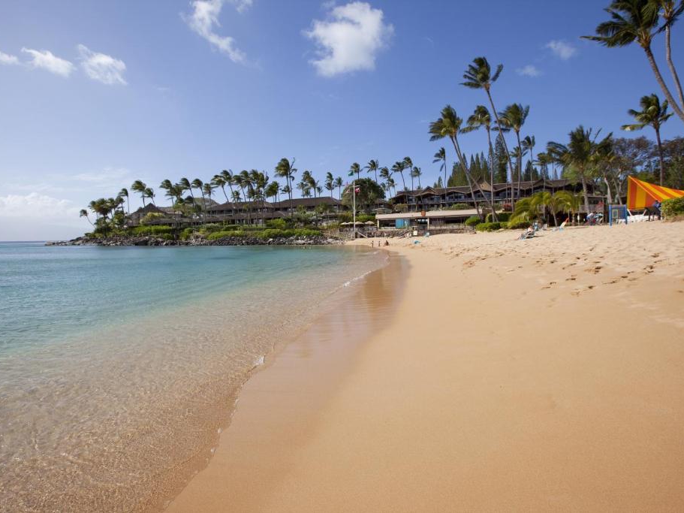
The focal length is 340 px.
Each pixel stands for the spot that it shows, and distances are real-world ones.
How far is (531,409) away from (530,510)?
4.14 ft

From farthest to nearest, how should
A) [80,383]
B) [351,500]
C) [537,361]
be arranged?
[80,383] → [537,361] → [351,500]

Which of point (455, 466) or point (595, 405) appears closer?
point (455, 466)

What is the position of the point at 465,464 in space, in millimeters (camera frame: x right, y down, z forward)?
(904, 1535, 2539)

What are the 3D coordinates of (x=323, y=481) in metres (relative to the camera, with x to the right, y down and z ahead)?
(-0.14, 1.68, 2.53)

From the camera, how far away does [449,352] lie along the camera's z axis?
16.0 feet

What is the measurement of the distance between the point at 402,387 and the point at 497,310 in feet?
11.7

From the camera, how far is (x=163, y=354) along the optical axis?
20.3 feet

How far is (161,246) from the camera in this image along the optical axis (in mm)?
72662

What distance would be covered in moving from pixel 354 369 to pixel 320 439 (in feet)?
5.51

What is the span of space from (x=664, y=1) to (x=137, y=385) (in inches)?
1144

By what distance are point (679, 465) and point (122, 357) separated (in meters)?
7.31

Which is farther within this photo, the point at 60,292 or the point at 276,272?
the point at 276,272

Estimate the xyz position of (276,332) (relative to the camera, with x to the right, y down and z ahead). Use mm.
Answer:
(-1428, 1650, 7342)

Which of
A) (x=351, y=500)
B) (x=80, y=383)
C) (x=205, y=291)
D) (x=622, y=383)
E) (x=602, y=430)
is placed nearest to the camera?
(x=351, y=500)

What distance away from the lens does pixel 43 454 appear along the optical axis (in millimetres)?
3286

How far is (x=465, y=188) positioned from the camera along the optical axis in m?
68.0

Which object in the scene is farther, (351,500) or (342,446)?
(342,446)

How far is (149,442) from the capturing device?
341cm

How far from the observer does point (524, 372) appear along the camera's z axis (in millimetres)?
3928

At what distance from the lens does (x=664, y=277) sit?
21.4 ft

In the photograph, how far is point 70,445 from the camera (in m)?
3.43

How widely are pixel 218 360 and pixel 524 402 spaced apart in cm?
459
